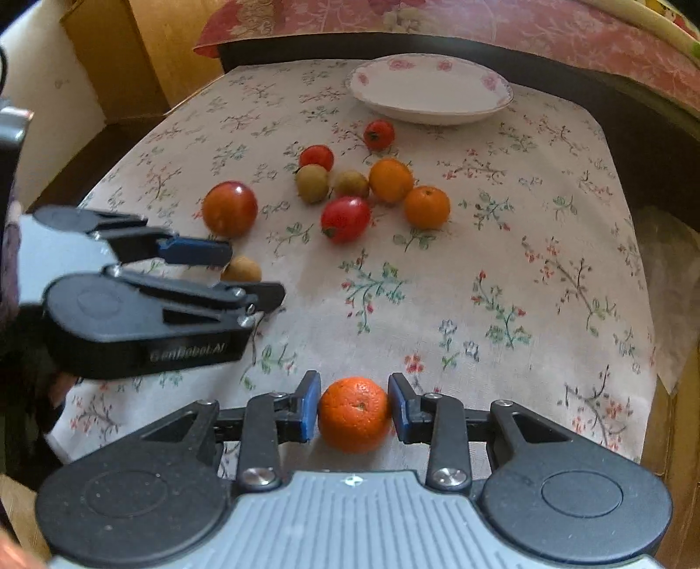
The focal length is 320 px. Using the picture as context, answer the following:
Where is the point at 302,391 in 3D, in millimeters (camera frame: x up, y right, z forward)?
(-32, -18, 115)

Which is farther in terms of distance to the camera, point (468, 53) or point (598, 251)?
point (468, 53)

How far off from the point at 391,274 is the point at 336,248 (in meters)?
0.04

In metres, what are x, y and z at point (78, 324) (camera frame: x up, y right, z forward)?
(-0.007, -0.091, 0.080)

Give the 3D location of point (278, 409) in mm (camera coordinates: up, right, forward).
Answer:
(-34, -24, 100)

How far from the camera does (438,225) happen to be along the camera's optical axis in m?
0.21

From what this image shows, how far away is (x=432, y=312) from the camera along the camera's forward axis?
190mm

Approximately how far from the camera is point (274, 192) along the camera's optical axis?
0.26 m

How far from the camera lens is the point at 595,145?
10.09 inches

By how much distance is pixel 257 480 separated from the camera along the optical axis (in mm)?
56

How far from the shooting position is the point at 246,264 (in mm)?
197

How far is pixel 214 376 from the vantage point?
184 millimetres

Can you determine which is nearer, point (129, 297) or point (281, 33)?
point (129, 297)

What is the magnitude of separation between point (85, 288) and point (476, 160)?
0.29m

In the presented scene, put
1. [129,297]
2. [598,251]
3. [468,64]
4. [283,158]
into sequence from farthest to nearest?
[468,64], [283,158], [598,251], [129,297]

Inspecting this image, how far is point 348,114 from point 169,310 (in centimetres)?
29.6

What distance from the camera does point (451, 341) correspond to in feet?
0.59

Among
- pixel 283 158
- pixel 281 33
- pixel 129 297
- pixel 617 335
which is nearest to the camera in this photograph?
pixel 129 297

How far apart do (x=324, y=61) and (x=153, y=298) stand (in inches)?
18.38

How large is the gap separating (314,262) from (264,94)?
0.31 meters

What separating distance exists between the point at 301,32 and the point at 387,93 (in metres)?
0.22

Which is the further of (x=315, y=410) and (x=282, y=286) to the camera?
(x=282, y=286)

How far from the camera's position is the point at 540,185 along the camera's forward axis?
0.23m
